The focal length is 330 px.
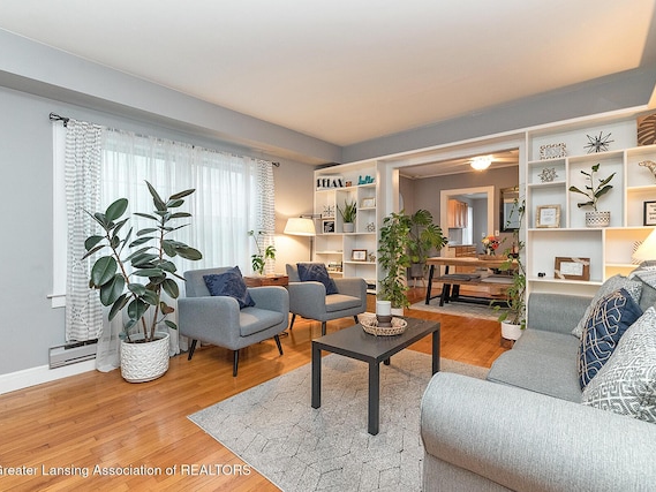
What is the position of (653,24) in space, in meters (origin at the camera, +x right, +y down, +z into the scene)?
(2.19, -1.50, 2.27)

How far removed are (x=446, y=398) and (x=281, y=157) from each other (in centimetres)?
419

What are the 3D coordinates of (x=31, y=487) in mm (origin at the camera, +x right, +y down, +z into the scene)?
(-1347, 1100, 1501)

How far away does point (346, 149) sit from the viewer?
17.3 ft

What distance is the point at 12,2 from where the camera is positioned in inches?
78.2

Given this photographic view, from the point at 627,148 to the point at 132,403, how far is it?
179 inches

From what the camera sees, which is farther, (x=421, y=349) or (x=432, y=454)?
(x=421, y=349)

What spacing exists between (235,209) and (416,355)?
8.46 ft

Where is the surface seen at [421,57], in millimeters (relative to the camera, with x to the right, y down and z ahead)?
(740, -1502, 2653)

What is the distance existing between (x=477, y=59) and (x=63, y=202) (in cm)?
359

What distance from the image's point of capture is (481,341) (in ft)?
11.6

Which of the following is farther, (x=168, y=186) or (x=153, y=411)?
(x=168, y=186)

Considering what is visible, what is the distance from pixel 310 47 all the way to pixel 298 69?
352mm

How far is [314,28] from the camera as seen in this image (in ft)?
7.45

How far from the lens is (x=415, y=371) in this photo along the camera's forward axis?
8.91 ft

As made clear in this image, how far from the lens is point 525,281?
3459mm

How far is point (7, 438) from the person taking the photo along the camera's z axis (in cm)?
188

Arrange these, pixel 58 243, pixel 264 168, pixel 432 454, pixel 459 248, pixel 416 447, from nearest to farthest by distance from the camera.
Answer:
pixel 432 454
pixel 416 447
pixel 58 243
pixel 264 168
pixel 459 248

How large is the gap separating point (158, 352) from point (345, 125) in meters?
3.28

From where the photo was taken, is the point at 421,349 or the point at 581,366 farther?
the point at 421,349

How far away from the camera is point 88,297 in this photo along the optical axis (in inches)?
110

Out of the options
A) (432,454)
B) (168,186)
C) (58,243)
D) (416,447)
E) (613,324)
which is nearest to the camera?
(432,454)

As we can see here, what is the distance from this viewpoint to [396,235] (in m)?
4.46
